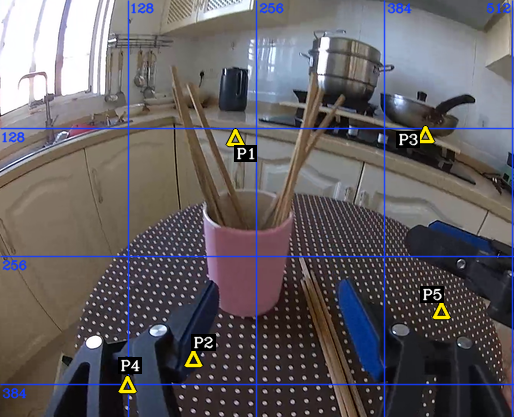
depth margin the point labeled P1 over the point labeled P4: 68.1 cm.
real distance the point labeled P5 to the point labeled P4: 38.1 cm.
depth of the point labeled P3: 57.2 cm.
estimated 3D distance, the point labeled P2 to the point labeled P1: 81.7 cm.
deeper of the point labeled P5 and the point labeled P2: The point labeled P5.
